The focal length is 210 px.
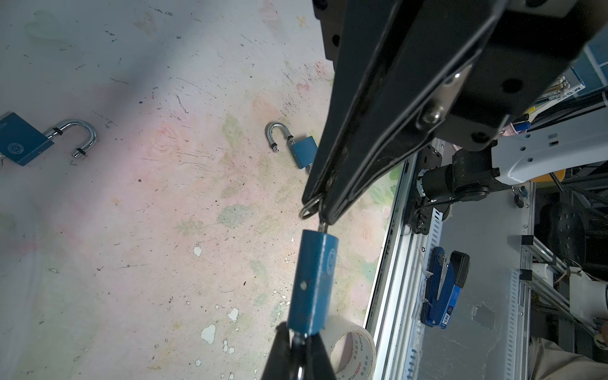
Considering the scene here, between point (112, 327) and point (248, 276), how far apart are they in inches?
6.09

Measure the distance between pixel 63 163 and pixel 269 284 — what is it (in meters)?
0.276

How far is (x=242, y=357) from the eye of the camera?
0.289m

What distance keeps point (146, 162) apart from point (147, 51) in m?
0.139

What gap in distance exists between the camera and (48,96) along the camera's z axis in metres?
0.234

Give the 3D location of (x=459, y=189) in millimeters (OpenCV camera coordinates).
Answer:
(293, -30, 382)

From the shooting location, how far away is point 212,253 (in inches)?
11.28

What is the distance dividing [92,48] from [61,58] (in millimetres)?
32

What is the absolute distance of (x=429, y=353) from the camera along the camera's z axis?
0.437 meters

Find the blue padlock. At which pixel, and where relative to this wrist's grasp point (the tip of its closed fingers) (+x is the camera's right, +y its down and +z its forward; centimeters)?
(313, 280), offset (0.7, -2.6, -1.6)

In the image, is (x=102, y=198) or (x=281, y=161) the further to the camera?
(x=281, y=161)

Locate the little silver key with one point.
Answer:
(322, 226)

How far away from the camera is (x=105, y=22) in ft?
0.867

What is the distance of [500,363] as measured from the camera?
21.37 inches

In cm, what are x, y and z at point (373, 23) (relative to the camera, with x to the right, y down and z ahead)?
(2.4, -5.3, 6.6)

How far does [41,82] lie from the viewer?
0.765 ft

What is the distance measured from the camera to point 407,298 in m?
0.428

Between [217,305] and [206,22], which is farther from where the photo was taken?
[206,22]

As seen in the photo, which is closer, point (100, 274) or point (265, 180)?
point (100, 274)
